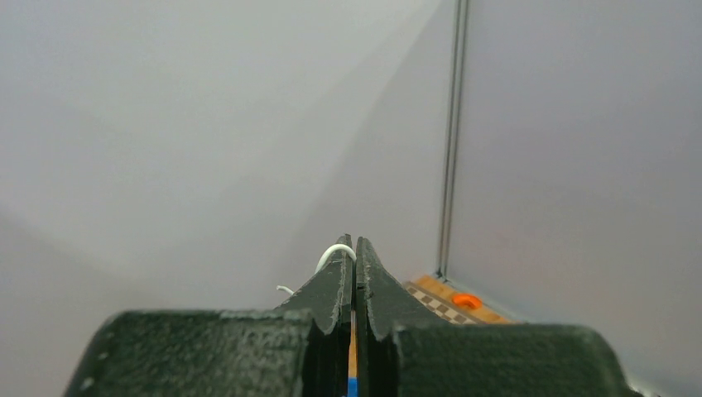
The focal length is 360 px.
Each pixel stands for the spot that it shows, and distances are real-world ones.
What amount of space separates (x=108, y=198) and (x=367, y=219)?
1.919ft

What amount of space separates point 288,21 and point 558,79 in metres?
0.62

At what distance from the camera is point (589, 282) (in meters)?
0.92

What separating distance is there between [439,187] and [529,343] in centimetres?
113.3

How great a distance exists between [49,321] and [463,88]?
1036mm

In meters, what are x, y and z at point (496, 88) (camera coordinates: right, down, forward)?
(0.365, -0.298, 0.936)

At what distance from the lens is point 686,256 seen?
2.447 ft

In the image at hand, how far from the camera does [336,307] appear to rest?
7.9 centimetres

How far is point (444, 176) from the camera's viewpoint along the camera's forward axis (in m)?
1.14

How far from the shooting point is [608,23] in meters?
0.72

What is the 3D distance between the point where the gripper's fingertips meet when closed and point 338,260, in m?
0.04

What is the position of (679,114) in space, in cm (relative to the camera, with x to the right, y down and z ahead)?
(62.3, -17.0, 68.5)

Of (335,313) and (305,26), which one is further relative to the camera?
(305,26)

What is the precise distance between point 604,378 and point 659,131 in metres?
0.92

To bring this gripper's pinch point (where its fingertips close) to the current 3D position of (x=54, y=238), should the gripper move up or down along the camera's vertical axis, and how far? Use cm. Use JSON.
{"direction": "down", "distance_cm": 3.7}

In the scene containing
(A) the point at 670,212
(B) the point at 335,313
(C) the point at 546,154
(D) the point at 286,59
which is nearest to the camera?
(B) the point at 335,313

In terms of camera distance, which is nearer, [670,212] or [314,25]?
[314,25]

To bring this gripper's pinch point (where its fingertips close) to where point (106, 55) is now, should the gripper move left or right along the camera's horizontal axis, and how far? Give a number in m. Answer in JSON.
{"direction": "left", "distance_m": 0.352}

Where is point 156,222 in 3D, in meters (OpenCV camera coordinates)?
(-0.346, 0.035, 0.611)

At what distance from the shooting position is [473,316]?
3.419 ft

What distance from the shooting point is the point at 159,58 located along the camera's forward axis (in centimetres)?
54.0

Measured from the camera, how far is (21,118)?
0.46 meters

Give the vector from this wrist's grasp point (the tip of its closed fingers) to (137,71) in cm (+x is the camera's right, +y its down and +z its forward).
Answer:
(-32.6, -21.2, 37.8)

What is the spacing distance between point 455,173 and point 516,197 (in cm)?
20.1

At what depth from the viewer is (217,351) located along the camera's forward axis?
32 mm

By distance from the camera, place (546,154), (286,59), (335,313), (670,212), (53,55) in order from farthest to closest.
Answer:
(546,154) > (670,212) > (286,59) > (53,55) > (335,313)

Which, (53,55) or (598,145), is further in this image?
(598,145)
